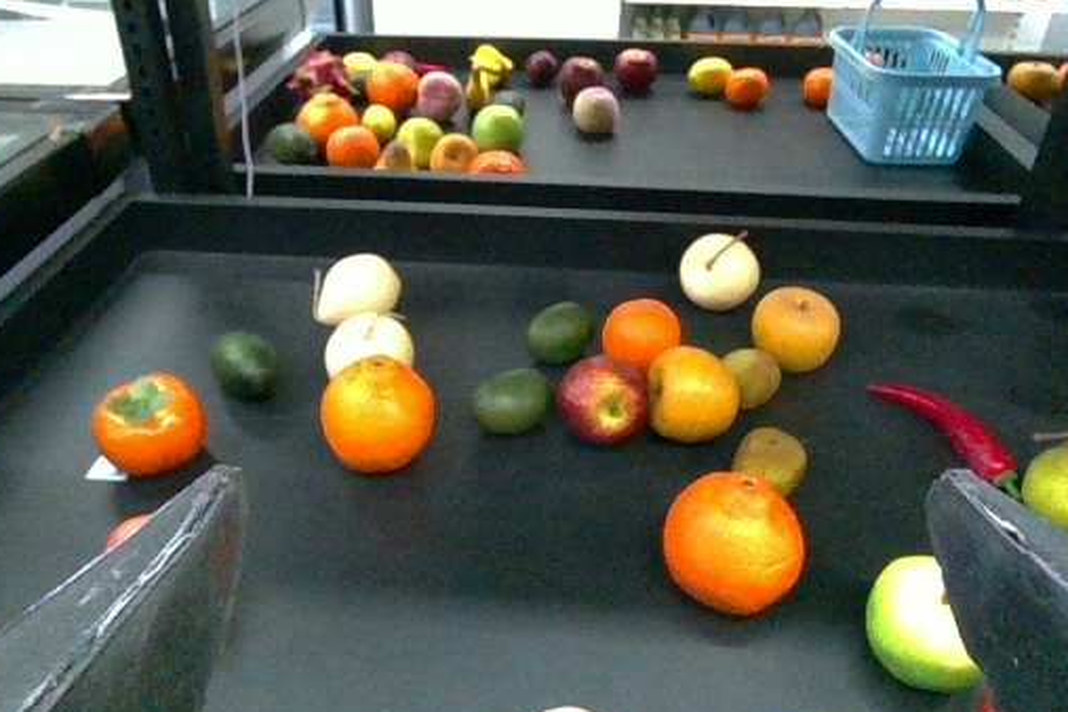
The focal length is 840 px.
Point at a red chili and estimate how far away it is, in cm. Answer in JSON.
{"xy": [978, 447], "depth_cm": 75.4}
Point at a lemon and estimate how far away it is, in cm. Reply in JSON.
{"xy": [710, 74], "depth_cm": 183.3}
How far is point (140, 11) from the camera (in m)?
1.002
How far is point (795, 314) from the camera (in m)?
0.878
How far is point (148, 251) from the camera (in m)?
1.116
